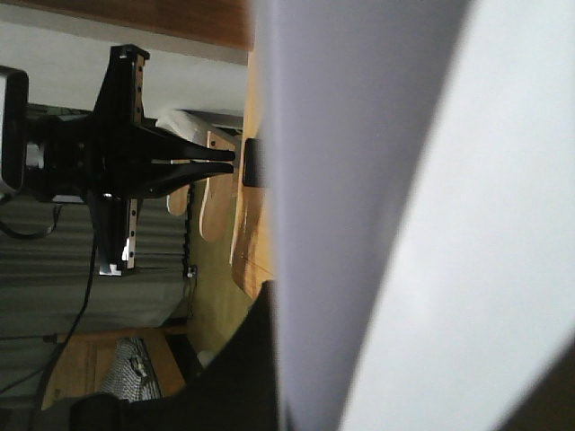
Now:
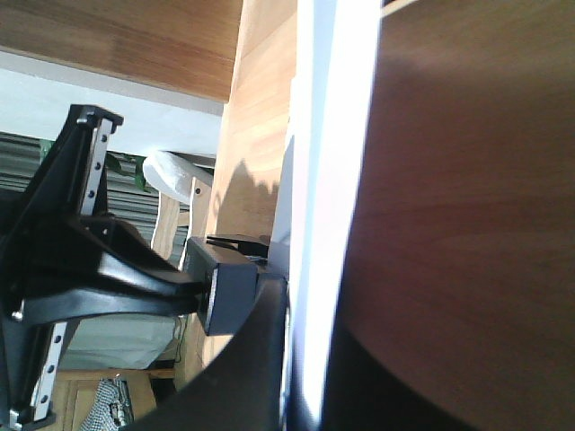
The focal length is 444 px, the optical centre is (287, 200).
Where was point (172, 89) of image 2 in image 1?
[204, 41]
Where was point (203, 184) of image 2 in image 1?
[218, 137]
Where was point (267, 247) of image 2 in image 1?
hidden
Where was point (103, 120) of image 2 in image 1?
moved
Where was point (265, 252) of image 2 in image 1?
hidden
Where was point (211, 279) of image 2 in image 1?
moved
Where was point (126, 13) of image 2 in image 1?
out of view
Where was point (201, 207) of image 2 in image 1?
hidden
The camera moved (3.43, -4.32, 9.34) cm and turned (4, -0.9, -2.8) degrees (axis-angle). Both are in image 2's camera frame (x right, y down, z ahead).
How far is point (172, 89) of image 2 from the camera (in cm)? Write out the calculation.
In image 1: (204, 41)
Lens distortion: small
Corrected for the turn = (204, 41) rotated by (-4, 0.9, 2.8) degrees = (220, 72)
Disparity in x = 220 − 172 = 48 px
Pixels from centre = 220 − 287 = -67 px
Depth = (focal length × move right − pixels from centre × move ahead) ÷ disparity = (444 × 3.43 − (-67) × 9.34) ÷ 48 = (1522.92 − (-625.78)) ÷ 48 = 2148.7 ÷ 48 = 44.8 cm
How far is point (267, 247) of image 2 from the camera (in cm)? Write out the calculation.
In image 1: hidden, so can't triangulate
Estimated depth ≈ 29.0 cm
